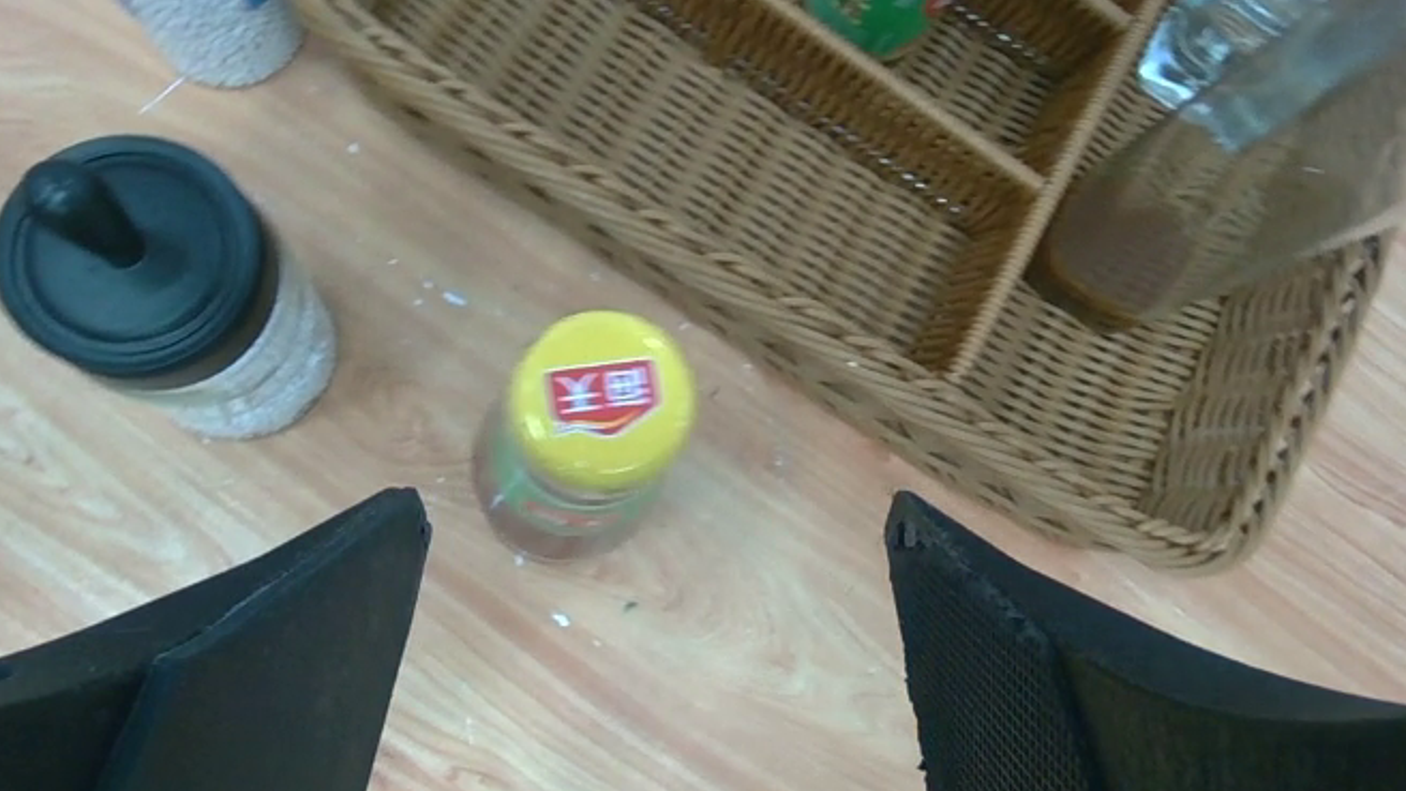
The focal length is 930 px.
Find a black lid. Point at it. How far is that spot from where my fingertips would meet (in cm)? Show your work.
Where the fingertips would meet: at (645, 514), depth ≈ 14.9 cm
Black lid: at (131, 254), depth ≈ 21.9 cm
Forward = object depth − fingertip depth = 21.9 − 14.9 = 7.0 cm
Right of the fingertips ≈ -12.6 cm
Down from the fingertips ≈ -5.3 cm
Total distance = √(forward² + right² + down²) = √(7.0² + (-12.6)² + (-5.3)²) = 15.4 cm
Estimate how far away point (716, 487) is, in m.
0.354
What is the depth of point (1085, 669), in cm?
7.6
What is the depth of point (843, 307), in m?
0.371
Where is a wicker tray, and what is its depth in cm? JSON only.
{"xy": [819, 189], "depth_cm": 37.8}
